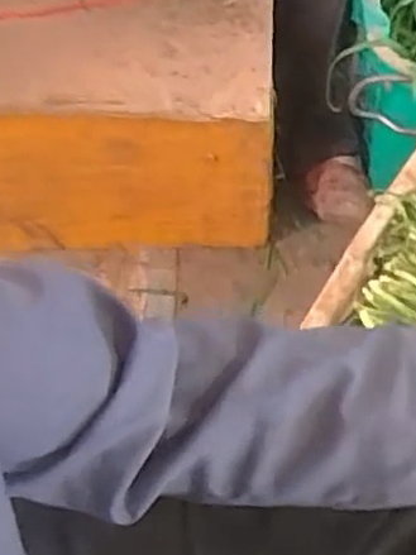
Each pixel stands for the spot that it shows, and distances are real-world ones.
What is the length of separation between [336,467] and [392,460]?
30mm

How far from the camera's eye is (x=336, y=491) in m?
0.43

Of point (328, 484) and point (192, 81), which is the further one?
point (192, 81)

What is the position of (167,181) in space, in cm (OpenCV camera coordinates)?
(-5.5, -13.2, 107.2)

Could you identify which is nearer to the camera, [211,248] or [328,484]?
[328,484]

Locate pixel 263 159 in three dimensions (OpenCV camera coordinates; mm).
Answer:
(73, -155, 1022)

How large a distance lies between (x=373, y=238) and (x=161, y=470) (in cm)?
41.5

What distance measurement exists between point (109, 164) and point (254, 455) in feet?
2.25

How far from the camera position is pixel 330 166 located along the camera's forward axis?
111.1cm

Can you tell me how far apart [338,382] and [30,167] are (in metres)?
0.74

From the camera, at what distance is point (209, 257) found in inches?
49.67

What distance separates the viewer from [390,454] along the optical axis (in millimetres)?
415

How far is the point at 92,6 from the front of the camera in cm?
101.4

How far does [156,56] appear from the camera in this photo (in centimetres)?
96.6

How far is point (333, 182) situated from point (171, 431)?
2.373 ft

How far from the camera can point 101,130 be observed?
0.97m

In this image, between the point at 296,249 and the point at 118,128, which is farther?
the point at 296,249

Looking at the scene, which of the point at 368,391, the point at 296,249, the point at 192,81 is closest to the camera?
the point at 368,391

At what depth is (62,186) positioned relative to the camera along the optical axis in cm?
110.2

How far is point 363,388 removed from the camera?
0.42 m

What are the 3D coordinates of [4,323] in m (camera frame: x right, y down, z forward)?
(-0.095, 0.021, 0.373)

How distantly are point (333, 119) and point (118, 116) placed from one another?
0.32 meters

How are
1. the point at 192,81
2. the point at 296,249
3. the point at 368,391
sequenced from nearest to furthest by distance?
the point at 368,391 < the point at 192,81 < the point at 296,249
